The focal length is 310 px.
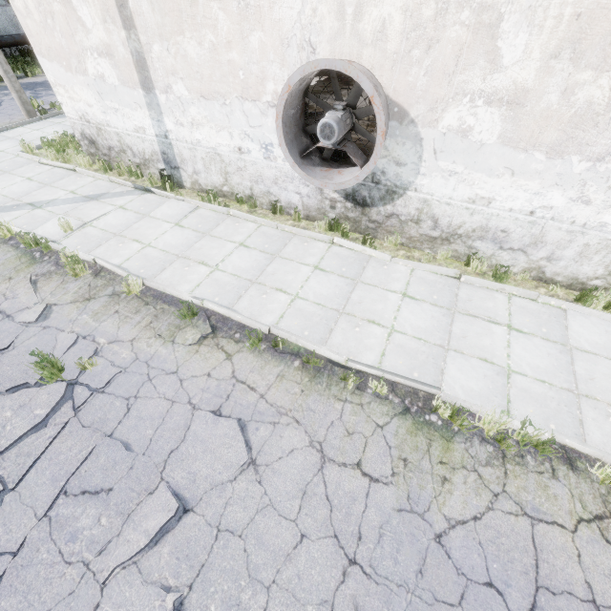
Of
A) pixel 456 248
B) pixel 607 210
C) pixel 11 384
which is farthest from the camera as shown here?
pixel 456 248

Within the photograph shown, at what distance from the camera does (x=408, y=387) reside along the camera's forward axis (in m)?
4.91

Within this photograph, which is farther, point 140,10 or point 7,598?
point 140,10

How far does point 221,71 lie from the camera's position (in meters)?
6.59

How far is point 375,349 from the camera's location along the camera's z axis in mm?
5391

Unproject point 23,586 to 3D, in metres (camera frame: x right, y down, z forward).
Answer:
(-2.97, 2.96, 3.22)

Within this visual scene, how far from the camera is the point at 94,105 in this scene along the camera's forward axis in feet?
28.7

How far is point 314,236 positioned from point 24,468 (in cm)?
657

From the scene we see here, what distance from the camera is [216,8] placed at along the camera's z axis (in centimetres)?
584

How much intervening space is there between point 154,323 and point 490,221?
273 inches

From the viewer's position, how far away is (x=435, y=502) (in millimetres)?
3828

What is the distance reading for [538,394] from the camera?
484 cm

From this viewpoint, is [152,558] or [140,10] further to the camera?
[140,10]

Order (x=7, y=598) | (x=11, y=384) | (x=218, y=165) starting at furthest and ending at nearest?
(x=218, y=165) → (x=11, y=384) → (x=7, y=598)

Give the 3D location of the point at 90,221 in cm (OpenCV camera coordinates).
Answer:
(-564, -221, 800)

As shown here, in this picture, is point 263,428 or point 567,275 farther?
point 567,275

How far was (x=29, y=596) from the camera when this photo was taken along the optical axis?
10.4 feet

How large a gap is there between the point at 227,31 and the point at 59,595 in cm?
896

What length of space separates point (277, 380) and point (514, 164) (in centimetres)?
565

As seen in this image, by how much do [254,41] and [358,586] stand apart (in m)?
8.72

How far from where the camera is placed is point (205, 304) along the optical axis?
234 inches

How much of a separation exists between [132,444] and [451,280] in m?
6.58

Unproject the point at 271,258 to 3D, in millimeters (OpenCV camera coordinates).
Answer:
(-789, -1100, 7113)
